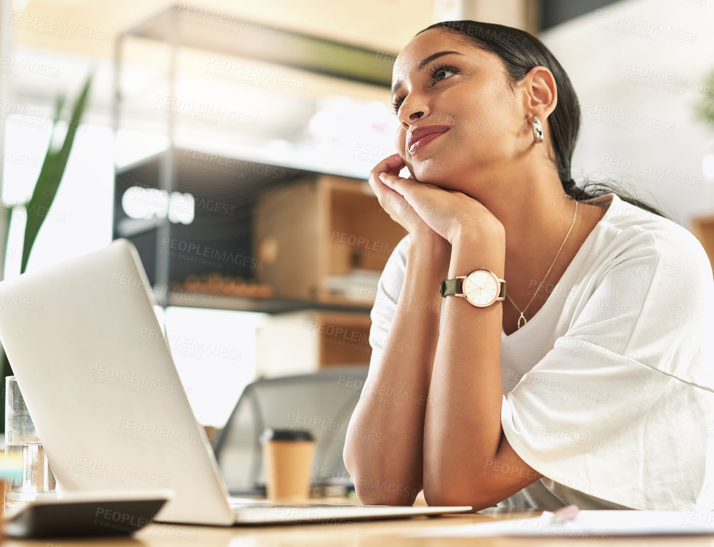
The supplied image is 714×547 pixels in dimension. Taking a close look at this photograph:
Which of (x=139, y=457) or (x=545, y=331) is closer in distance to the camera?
(x=139, y=457)

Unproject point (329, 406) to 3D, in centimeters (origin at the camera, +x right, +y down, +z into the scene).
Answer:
(-8, 39, 225)

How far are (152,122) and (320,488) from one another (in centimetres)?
210

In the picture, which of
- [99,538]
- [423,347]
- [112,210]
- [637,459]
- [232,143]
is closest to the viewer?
[99,538]

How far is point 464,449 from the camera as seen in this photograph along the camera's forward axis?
38.0 inches

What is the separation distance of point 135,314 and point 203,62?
9.45ft

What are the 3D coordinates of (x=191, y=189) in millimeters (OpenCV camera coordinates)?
(-735, -374, 3393)

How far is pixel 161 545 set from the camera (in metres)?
0.57

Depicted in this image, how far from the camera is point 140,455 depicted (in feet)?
2.12

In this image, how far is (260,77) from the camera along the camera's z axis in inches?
136

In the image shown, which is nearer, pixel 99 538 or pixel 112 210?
pixel 99 538

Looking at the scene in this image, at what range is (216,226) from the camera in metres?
3.53

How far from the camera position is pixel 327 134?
12.0 ft

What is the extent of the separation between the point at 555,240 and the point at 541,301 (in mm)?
105

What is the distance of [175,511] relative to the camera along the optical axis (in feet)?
2.16

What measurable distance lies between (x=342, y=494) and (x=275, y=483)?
0.22 m

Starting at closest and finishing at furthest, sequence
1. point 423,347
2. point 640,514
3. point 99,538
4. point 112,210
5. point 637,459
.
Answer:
1. point 99,538
2. point 640,514
3. point 637,459
4. point 423,347
5. point 112,210

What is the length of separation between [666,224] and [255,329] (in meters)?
2.53

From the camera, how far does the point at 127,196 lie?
10.3 ft

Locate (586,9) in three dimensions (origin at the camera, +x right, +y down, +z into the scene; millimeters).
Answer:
(1110, -1276, 3693)

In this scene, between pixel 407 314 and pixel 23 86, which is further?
pixel 23 86

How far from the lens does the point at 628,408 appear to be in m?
0.95

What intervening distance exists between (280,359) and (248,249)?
0.57 metres
